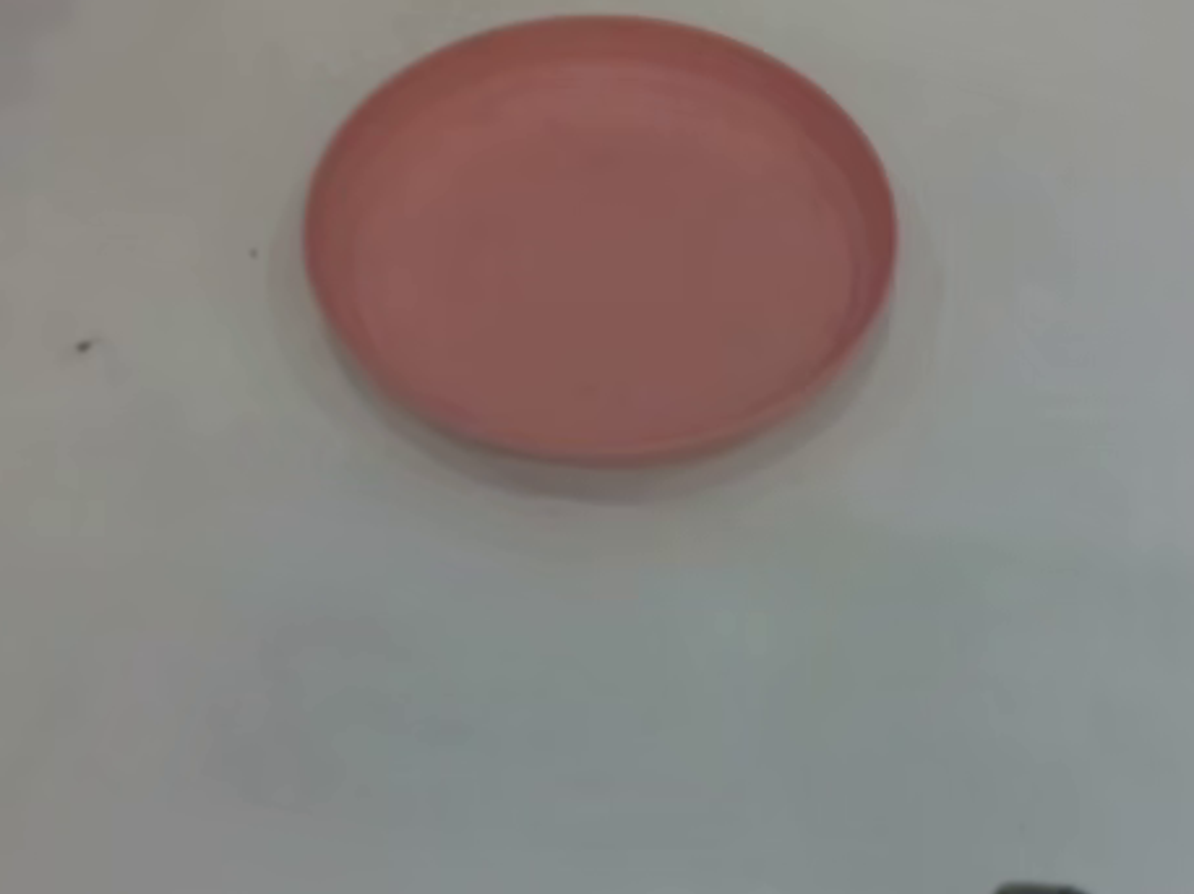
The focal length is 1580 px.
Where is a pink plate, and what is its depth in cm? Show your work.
Position in the image: (603, 235)
Opposite edges: (306, 241), (895, 241)
Span in the image = 895 - 306 = 589 px
Physical span ≈ 20.1 cm
Distance from the camera = focal length * physical span / span in the image = 1580 * 20.1 / 589 = 53.9 cm
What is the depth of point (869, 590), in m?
0.494
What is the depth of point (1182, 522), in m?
0.512
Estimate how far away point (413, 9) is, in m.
0.614
